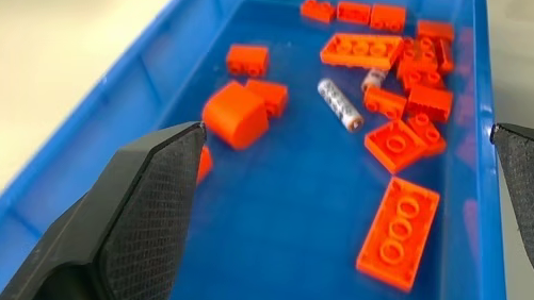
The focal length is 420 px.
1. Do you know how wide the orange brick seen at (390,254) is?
0.029 m
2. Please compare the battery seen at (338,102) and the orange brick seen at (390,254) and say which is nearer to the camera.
the orange brick
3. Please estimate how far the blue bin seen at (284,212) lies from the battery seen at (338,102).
0.086 m
